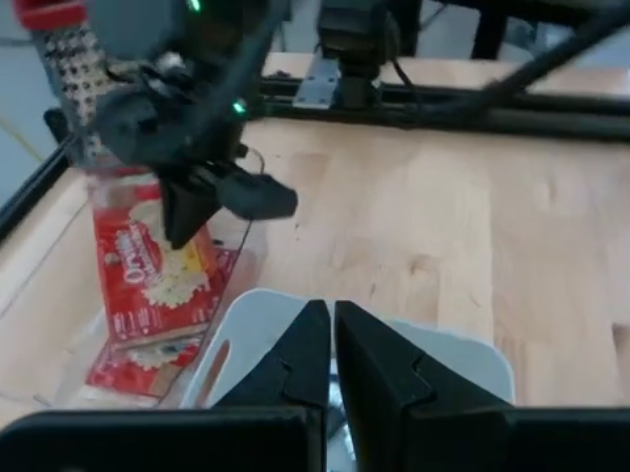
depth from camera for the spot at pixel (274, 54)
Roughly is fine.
28 inches
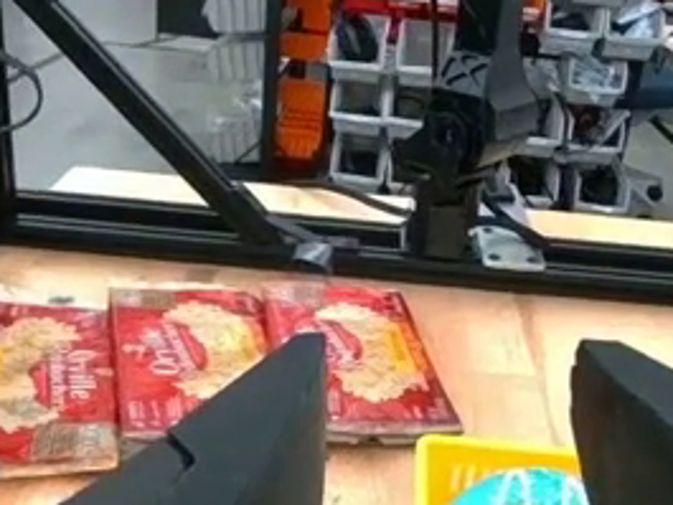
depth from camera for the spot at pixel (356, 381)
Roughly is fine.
19 inches
